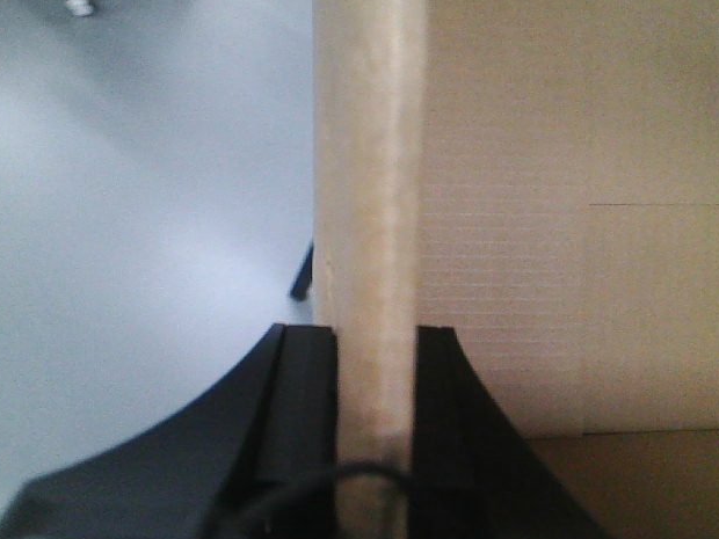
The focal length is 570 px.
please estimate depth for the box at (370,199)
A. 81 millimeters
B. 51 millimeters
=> A
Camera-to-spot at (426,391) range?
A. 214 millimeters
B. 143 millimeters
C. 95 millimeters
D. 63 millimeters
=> C
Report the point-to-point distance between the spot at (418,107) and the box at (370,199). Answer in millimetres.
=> 14 millimeters.
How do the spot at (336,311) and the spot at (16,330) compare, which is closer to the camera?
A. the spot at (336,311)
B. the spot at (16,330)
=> A
